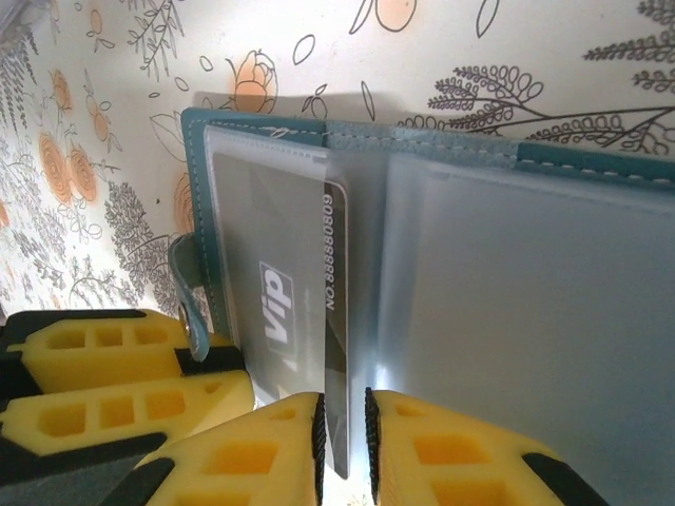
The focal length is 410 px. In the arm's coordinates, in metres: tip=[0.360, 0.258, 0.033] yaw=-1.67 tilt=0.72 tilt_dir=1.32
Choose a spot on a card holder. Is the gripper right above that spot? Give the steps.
Card holder: pixel (444, 197)
Where the gripper would land: (369, 390)
Gap right in the image ~ 0.014 m
Gap up in the image ~ 0.049 m
Image right, in the arm's axes = (cos(yaw), sin(yaw)) = (cos(-1.67), sin(-1.67)) = (-0.099, -0.995)
Image up, in the arm's axes = (-sin(yaw), cos(yaw)) = (0.995, -0.099)
Move = gap right * image right + gap up * image up = 0.014 * (-0.099, -0.995) + 0.049 * (0.995, -0.099) = (0.047, -0.019) m
Target = tip + move = (0.360, 0.258) + (0.047, -0.019) = (0.407, 0.239) m
Distance to move = sqrt(0.047**2 + (-0.019)**2) = 0.051 m
Lined up (within 0.02 m)? 0.051 >= 0.02, so no
